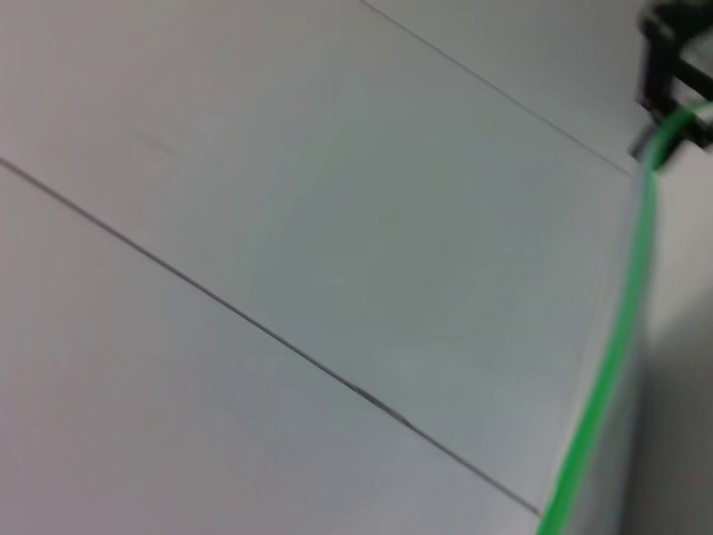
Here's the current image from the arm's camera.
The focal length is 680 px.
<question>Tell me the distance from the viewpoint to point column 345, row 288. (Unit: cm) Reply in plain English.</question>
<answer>The depth is 51.0 centimetres.</answer>
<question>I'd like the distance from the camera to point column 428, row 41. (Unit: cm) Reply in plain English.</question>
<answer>Maybe 66.1 centimetres.</answer>
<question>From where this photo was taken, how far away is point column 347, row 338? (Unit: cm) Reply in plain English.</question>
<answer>Around 49.1 centimetres.</answer>
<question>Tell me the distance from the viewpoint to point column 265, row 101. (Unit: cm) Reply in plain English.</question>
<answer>Depth: 55.8 centimetres.</answer>
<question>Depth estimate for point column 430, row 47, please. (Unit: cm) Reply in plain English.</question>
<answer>The depth is 65.7 centimetres.</answer>
